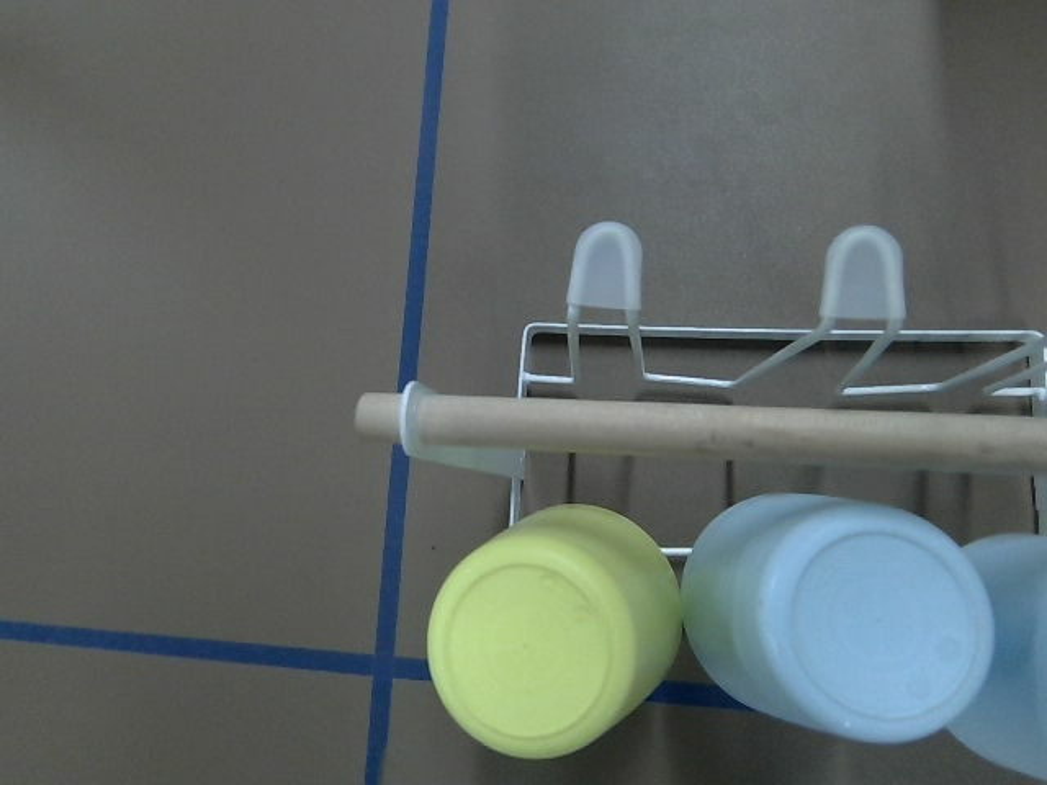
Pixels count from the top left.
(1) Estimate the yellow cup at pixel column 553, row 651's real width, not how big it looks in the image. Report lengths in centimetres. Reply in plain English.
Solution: A gripper closing on the yellow cup at pixel column 553, row 651 needs an opening of about 5.7 cm.
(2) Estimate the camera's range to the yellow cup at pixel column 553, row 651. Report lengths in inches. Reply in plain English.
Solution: The distance from the camera to the yellow cup at pixel column 553, row 651 is 7.7 in.
